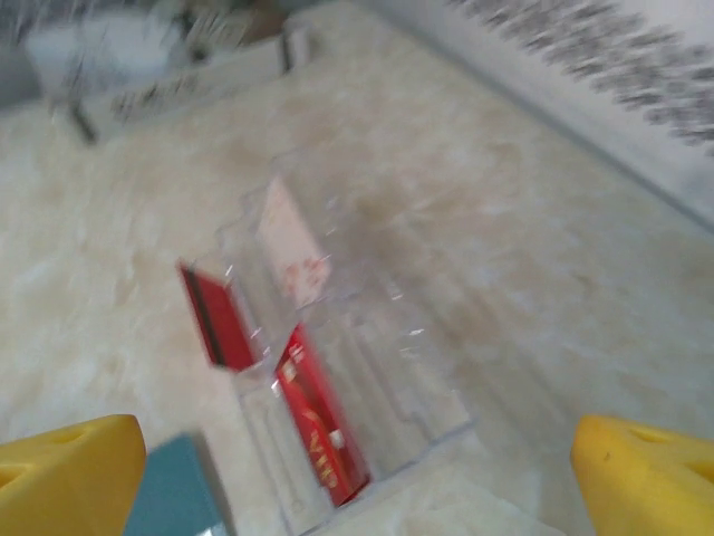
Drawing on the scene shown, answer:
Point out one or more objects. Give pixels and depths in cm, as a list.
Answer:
- pale card (288,241): 27.3 cm
- blurred booklet (167,67): 45.2 cm

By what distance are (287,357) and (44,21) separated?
0.52m

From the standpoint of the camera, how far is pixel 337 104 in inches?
18.62

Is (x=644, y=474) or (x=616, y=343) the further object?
(x=616, y=343)

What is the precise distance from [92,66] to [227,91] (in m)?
0.14

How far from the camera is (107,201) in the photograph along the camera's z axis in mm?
400

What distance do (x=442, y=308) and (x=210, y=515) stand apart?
0.663 feet

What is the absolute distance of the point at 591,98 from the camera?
426 millimetres

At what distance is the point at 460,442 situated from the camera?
0.28 metres

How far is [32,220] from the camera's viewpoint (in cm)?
38.8

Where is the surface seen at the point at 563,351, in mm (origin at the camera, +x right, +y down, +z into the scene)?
(146, 55, 308)

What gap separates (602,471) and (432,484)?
199mm

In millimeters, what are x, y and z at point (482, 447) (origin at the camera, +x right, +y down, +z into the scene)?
(78, 109, 273)

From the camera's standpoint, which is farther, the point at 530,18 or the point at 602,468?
the point at 530,18

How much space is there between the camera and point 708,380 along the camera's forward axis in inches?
11.56

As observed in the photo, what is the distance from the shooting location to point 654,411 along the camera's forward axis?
0.929 ft

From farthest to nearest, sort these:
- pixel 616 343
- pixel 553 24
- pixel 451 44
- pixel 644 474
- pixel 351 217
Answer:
1. pixel 451 44
2. pixel 553 24
3. pixel 351 217
4. pixel 616 343
5. pixel 644 474

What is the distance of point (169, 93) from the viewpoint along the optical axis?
45.3 centimetres
